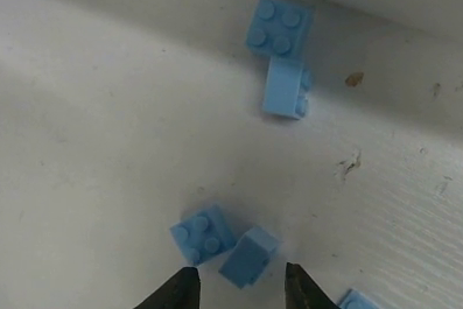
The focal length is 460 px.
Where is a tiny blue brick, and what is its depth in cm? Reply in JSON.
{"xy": [202, 236], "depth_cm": 15.6}
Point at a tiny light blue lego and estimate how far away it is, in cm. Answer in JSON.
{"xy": [290, 79], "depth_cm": 13.3}
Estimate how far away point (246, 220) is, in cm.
15.7
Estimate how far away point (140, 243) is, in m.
0.17
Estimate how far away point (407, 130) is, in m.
0.14
